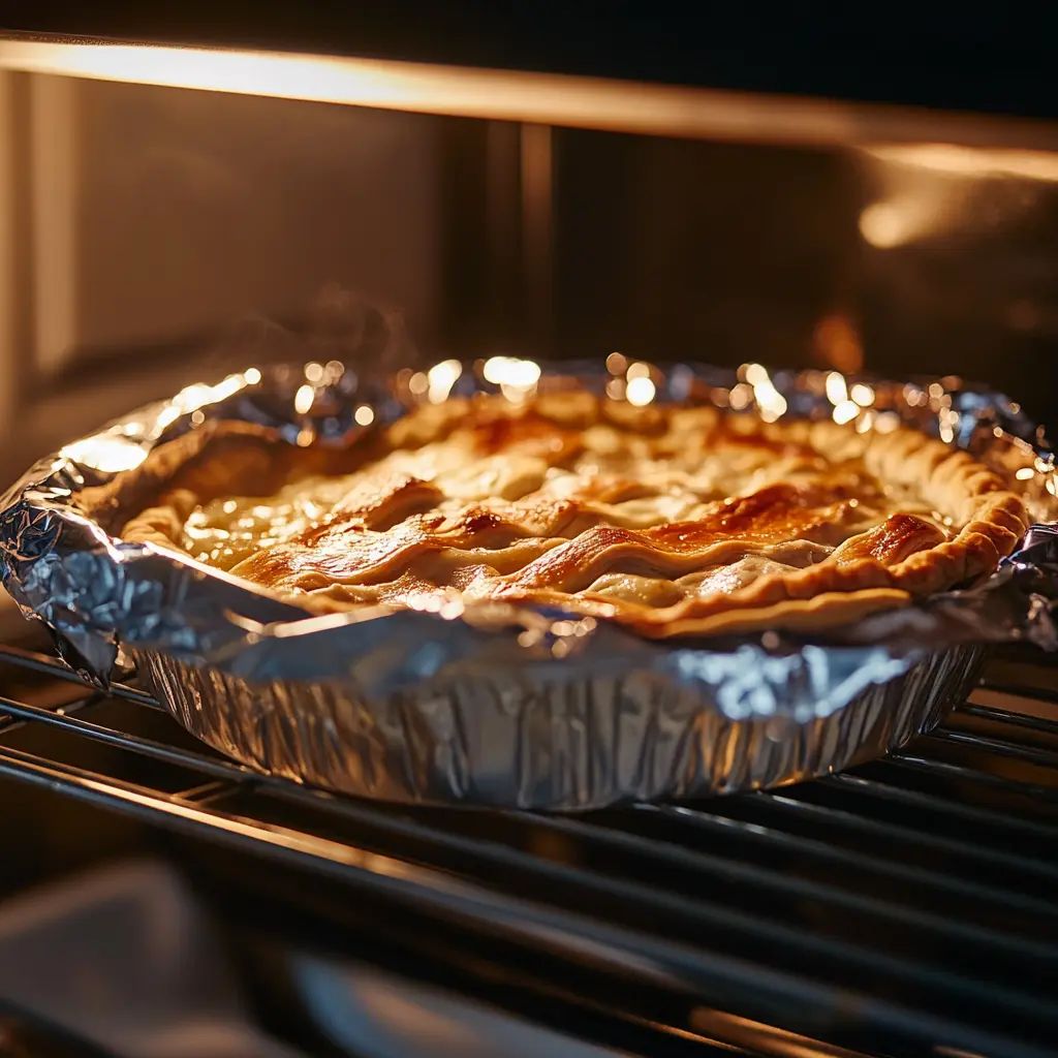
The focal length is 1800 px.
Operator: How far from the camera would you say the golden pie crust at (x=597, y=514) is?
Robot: 45.3 cm.
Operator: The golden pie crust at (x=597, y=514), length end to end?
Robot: 22.5 cm.
